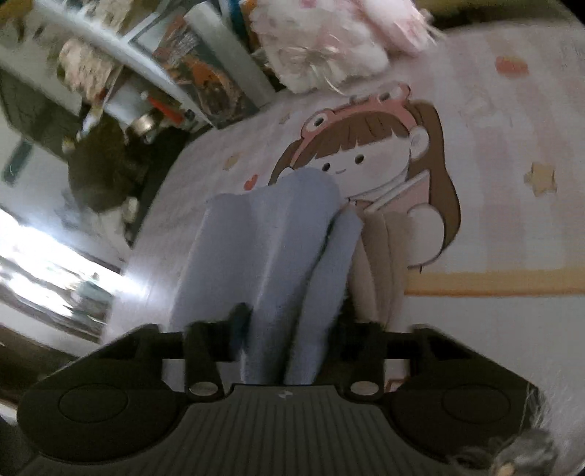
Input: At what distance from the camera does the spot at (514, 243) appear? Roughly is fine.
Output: The spot at (514, 243) appears at a camera distance of 0.11 m.
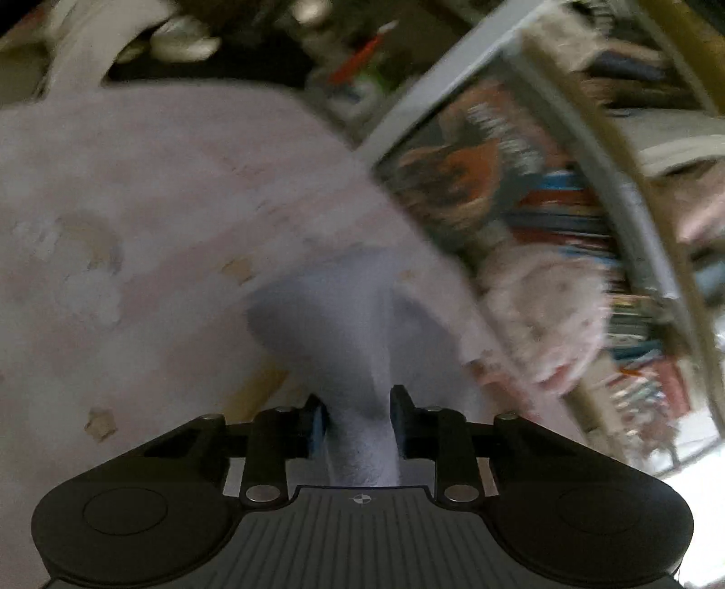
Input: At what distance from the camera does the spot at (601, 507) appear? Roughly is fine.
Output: The spot at (601, 507) appears at a camera distance of 0.05 m.
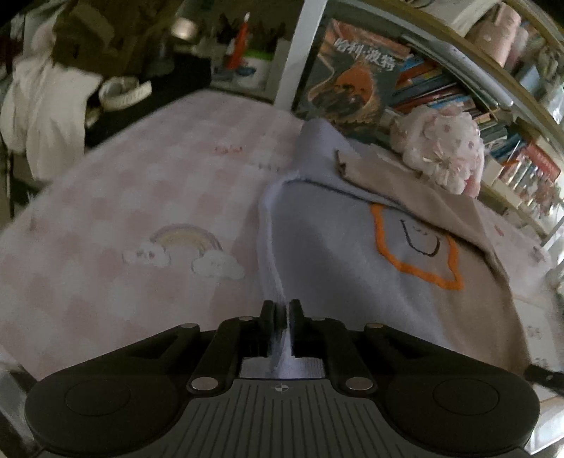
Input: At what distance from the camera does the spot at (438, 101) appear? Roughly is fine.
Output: The spot at (438, 101) appears at a camera distance of 0.48 m.
